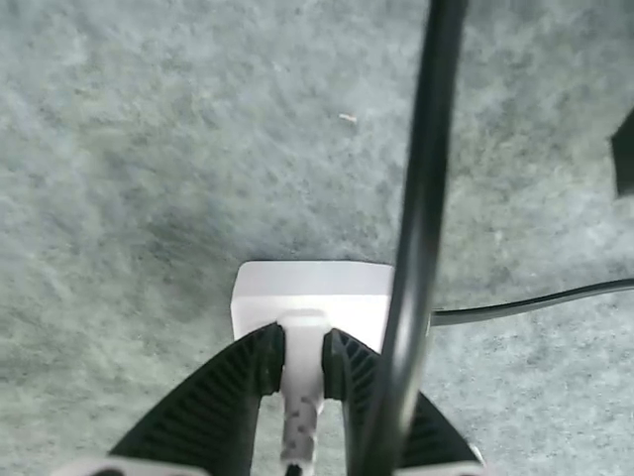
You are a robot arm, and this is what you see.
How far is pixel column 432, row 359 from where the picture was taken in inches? 5.5
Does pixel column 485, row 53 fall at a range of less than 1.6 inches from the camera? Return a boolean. False
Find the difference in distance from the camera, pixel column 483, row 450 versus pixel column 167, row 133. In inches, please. 2.7
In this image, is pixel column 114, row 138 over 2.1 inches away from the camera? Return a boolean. True
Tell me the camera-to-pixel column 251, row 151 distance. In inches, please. 4.0
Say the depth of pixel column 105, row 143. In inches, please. 3.8
